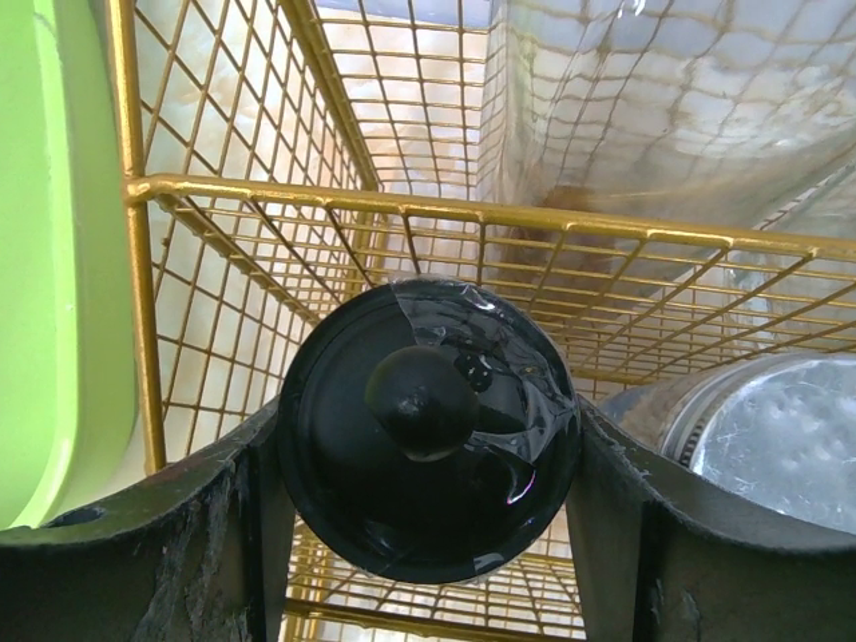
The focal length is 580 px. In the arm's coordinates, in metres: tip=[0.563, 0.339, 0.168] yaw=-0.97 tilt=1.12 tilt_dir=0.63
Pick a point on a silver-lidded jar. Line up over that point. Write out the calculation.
Silver-lidded jar: pixel (823, 434)
Going straight down, the gripper lands at: (435, 404)
Error right in the picture ≈ 0.070 m
Error up in the picture ≈ -0.011 m
Picture right, in the arm's axes = (cos(yaw), sin(yaw)) = (cos(-0.97), sin(-0.97)) = (0.565, -0.825)
Picture up, in the arm's axes = (-sin(yaw), cos(yaw)) = (0.825, 0.565)
Move = error right × picture right + error up × picture up = 0.070 × (0.565, -0.825) + (-0.011) × (0.825, 0.565) = (0.030, -0.064) m
Target = tip + move = (0.563, 0.339) + (0.030, -0.064) = (0.593, 0.275) m
Length of the move = √(0.030² + (-0.064)²) = 0.071 m
Lined up before the move (within 0.02 m)? 0.071 ≥ 0.02, so no
